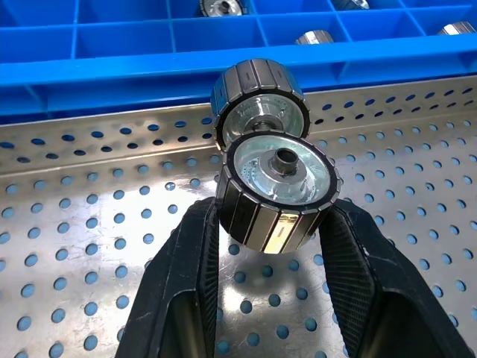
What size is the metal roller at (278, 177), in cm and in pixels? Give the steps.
Actual size ≈ 4.1 cm
Edge pixels: (237, 240), (304, 140)
Size in the image = √((304 − 237)² + (240 − 140)²) = 120 px
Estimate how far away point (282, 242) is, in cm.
8.9
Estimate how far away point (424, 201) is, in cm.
18.1
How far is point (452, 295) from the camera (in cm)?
15.5
